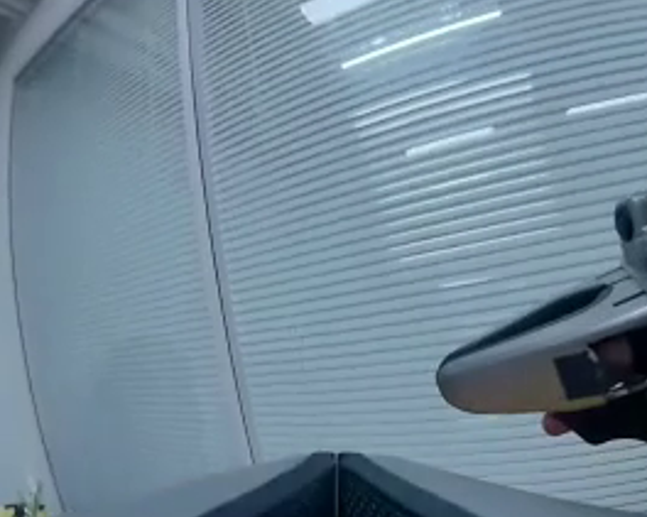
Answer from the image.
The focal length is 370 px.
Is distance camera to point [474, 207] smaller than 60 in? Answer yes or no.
Yes.

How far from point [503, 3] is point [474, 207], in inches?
16 in.

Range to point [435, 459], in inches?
24 in.

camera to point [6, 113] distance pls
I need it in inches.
54 in.

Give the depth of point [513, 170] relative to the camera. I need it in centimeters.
57 cm.

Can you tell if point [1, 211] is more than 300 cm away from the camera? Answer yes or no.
No.

